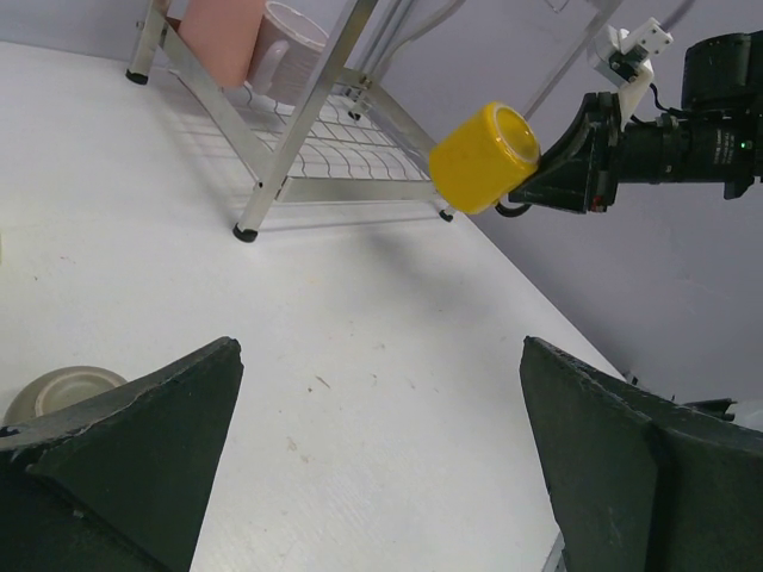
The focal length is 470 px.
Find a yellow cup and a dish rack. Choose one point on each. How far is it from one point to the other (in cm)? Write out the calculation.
Yellow cup: pixel (491, 154), depth ≈ 44.7 cm
Dish rack: pixel (311, 151), depth ≈ 66.5 cm
Gap across the image ≈ 21.6 cm
Depth gap = 66.5 - 44.7 = 21.8 cm
Total distance = sqrt(gap across the image^2 + depth gap^2) = sqrt(21.6^2 + 21.8^2) = 30.7 cm
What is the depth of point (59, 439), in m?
0.069
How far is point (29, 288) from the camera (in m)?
0.312
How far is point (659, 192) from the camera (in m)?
0.675
